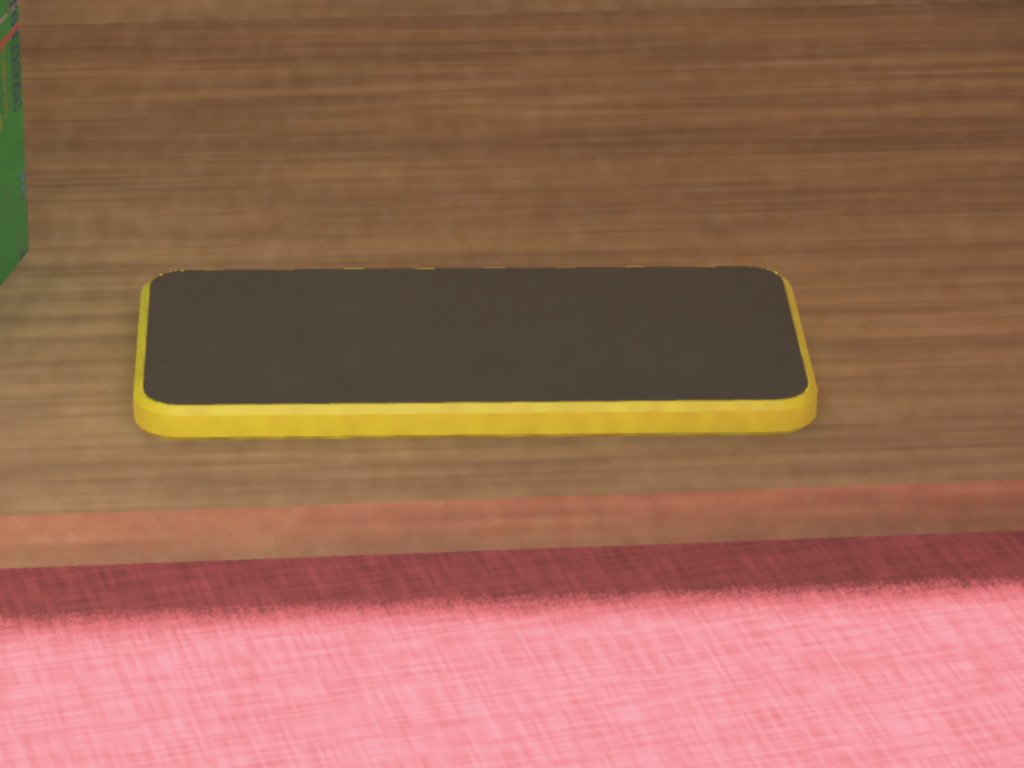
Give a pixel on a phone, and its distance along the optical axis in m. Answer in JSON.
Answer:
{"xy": [471, 353], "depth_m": 0.888}

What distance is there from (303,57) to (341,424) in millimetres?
212

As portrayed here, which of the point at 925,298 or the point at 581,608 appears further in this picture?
the point at 925,298

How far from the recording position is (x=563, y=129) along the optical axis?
1.018m

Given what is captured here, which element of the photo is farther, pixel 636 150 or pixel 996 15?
pixel 996 15

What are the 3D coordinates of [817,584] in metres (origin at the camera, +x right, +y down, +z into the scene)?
(0.062, 0.041, 0.842)

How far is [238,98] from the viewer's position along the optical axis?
1.032 metres

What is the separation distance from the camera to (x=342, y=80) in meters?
1.044

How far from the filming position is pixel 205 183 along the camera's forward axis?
3.234ft

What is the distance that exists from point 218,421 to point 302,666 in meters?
0.075

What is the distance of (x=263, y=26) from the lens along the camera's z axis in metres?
1.075

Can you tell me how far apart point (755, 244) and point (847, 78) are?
0.344ft

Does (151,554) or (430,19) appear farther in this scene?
(430,19)

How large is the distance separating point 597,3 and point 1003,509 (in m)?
0.271

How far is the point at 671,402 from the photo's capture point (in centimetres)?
86.9

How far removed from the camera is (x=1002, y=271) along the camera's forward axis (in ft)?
3.111

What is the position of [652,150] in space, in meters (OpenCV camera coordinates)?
(0.034, -0.057, 1.007)

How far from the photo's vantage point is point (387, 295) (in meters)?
0.913
